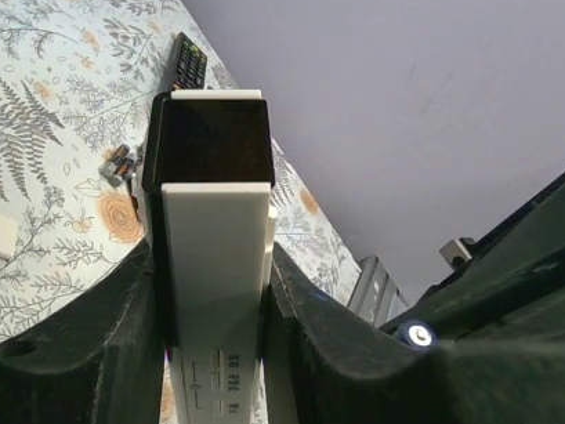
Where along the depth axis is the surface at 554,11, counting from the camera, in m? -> 0.661 m
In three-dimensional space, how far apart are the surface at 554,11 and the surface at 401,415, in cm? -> 73.6 cm
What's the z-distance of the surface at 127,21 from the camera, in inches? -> 22.8 in
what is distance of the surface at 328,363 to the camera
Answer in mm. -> 67 mm
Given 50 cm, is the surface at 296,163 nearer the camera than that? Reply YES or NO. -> NO
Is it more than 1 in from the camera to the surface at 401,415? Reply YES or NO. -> YES
